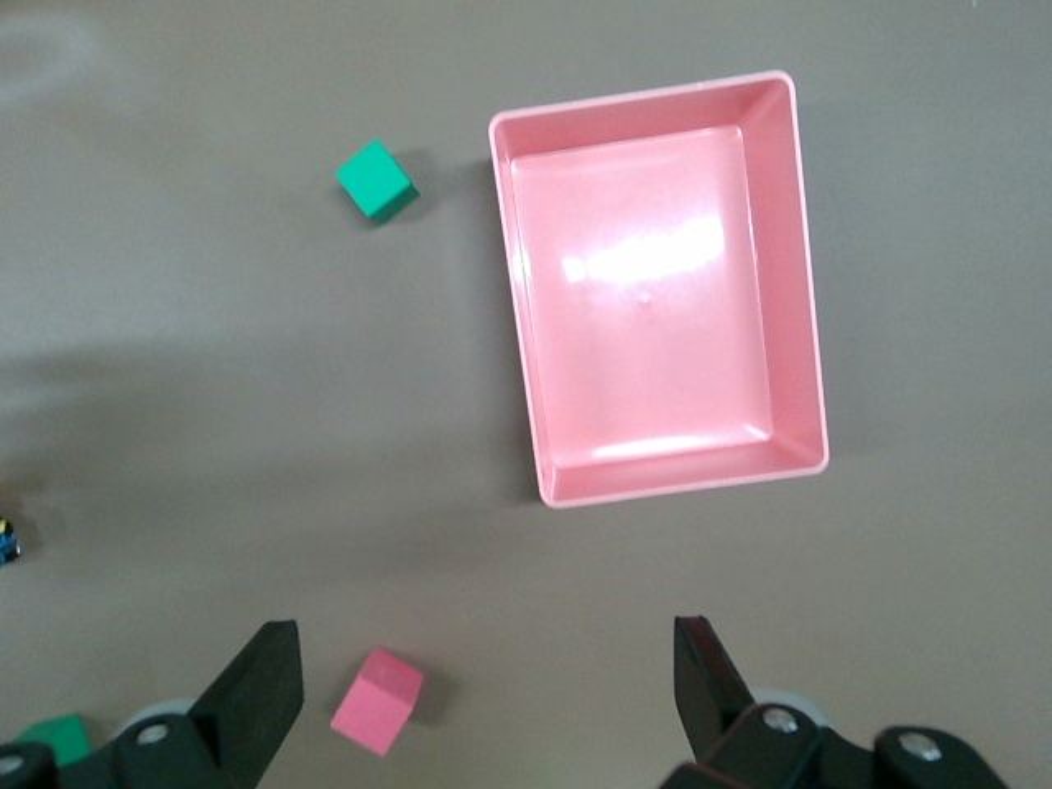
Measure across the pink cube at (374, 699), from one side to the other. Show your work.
Actual size ≈ 6.1 cm
Edge pixels: (352, 686), (408, 718)
Size in the image = √((408 − 352)² + (718 − 686)²) = 64 px
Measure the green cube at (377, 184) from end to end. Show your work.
Actual size ≈ 5.8 cm
Edge pixels: (355, 156), (398, 210)
Size in the image = √((398 − 355)² + (210 − 156)²) = 69 px
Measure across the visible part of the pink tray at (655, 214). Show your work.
Actual size ≈ 32.6 cm
Edge pixels: (639, 93), (694, 486)
Size in the image = √((694 − 639)² + (486 − 93)²) = 397 px
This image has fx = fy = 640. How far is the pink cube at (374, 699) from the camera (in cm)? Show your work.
Depth = focal length × actual size ÷ size in the image = 640 × 6.1 ÷ 64 = 61.0 cm
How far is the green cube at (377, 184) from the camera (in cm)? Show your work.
Depth = focal length × actual size ÷ size in the image = 640 × 5.8 ÷ 69 = 53.8 cm
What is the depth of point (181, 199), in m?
0.611
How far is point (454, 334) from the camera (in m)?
0.619
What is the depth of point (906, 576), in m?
0.635
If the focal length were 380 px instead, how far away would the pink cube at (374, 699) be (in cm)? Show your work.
Depth = focal length × actual size ÷ size in the image = 380 × 6.1 ÷ 64 = 36.2 cm
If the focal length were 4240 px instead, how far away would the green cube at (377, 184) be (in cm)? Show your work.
Depth = focal length × actual size ÷ size in the image = 4240 × 5.8 ÷ 69 = 356.4 cm
